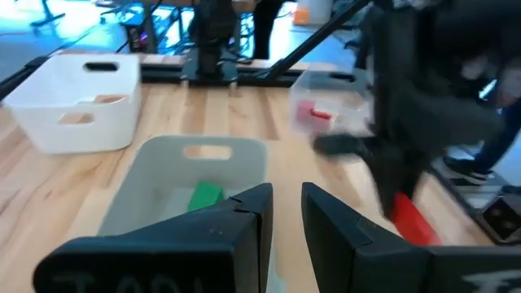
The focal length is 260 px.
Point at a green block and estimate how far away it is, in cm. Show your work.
Pixel: (208, 194)
Edge pixels: (191, 198), (222, 189)
Span in pixels = sqrt((222 - 191)**2 + (198 - 189)**2) = 32 px
Physical span ~ 3.6 cm
Depth = focal length * physical span / span in pixels = 260 * 3.6 / 32 = 29.2 cm
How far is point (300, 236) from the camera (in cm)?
30.8
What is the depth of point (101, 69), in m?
0.501
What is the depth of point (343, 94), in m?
0.583
